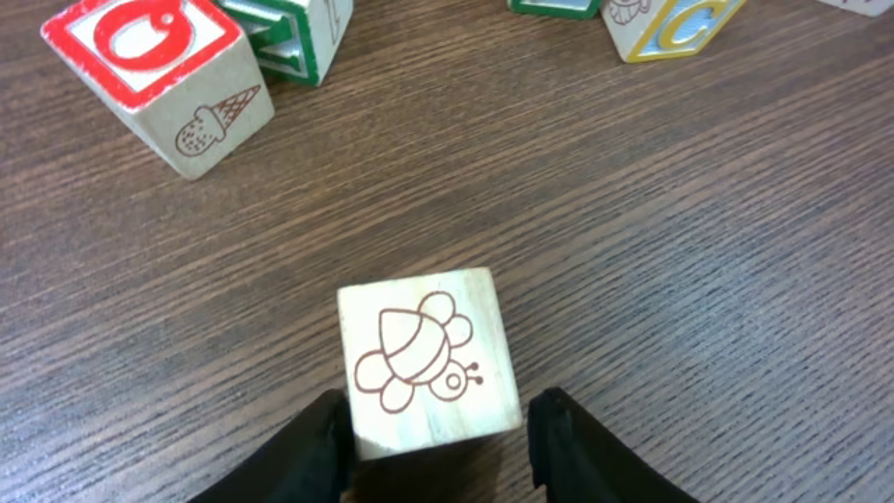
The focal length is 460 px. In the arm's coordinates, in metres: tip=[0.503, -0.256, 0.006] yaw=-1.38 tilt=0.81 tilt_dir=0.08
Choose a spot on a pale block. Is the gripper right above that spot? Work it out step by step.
Pale block: pixel (433, 391)
Where the gripper would land: (444, 413)
Offset right in the picture ≈ -0.003 m
Offset up in the picture ≈ 0.004 m
Picture right, in the arm's axes = (cos(yaw), sin(yaw)) = (cos(-1.38), sin(-1.38)) = (0.190, -0.982)
Picture up, in the arm's axes = (-sin(yaw), cos(yaw)) = (0.982, 0.190)
Move = offset right · picture right + offset up · picture up = -0.003 · (0.190, -0.982) + 0.004 · (0.982, 0.190) = (0.003, 0.004) m
New position = tip + move = (0.503, -0.256) + (0.003, 0.004) = (0.506, -0.252) m
Distance to move = √(0.003² + 0.004²) = 0.005 m
Lined up (within 0.02 m)? 0.005 < 0.02, so yes
